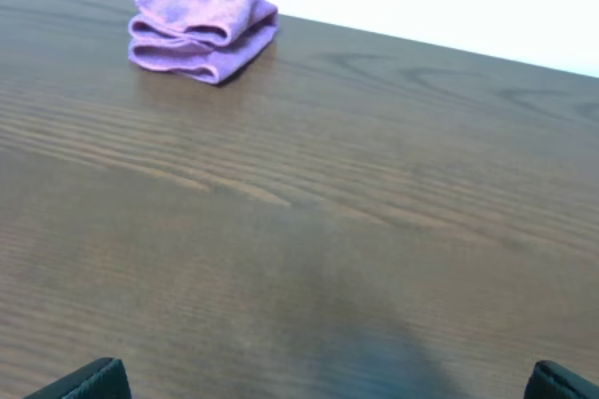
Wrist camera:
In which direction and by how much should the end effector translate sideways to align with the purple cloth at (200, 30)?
11.6 cm to the left
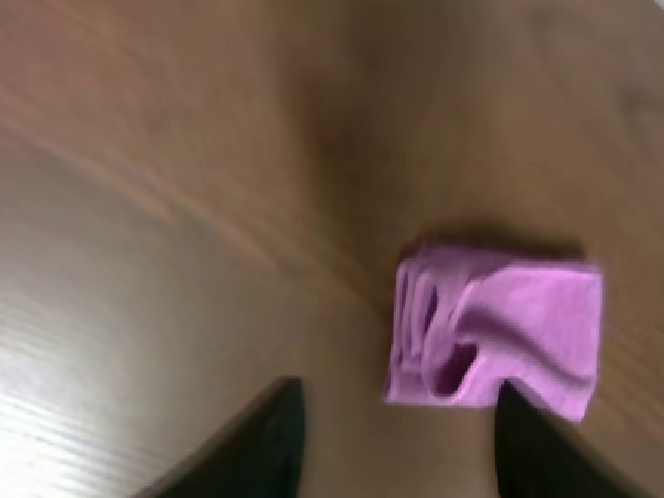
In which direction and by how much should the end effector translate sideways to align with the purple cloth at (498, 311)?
6.9 cm to the right
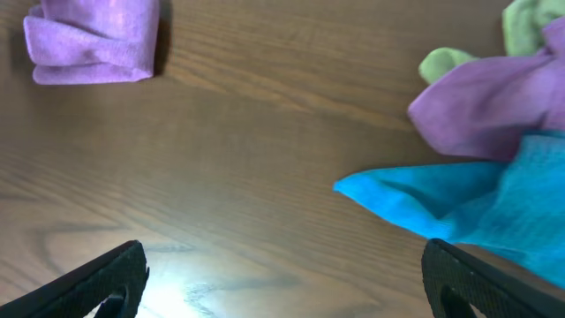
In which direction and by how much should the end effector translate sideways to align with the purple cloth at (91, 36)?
21.5 cm to the left
